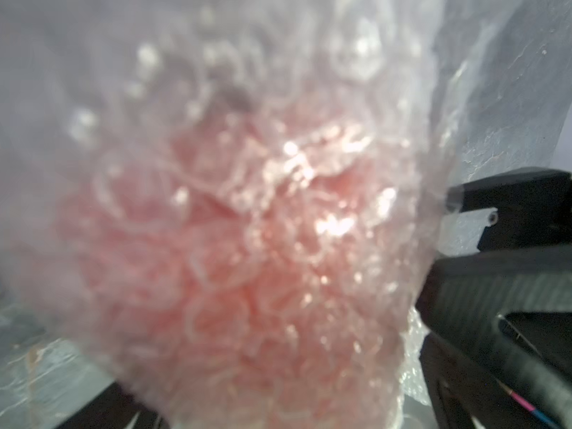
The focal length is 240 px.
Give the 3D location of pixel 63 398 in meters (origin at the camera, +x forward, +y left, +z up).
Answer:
(0.108, 0.095, -0.074)

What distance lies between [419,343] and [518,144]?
10.48 inches

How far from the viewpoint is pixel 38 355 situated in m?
0.098

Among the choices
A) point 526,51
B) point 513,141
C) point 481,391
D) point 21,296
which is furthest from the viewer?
point 513,141

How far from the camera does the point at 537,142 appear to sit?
324 millimetres

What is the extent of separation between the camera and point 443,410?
0.080m

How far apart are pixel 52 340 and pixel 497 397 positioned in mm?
151

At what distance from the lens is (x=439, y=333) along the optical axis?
6.7 centimetres

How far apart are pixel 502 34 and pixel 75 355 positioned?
1.139 feet

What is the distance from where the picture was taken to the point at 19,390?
9.9 centimetres

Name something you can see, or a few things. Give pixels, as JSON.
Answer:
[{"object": "wrapped wine glass", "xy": [249, 278]}]

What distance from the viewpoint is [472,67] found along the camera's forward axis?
184 mm

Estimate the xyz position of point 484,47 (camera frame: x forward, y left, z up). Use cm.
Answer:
(18.5, -16.1, 12.6)

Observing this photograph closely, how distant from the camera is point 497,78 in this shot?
0.692ft

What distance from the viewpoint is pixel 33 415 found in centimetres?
10.4

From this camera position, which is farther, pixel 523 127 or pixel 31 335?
pixel 523 127

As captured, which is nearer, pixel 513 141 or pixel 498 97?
pixel 498 97

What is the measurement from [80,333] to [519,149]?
45.1 centimetres
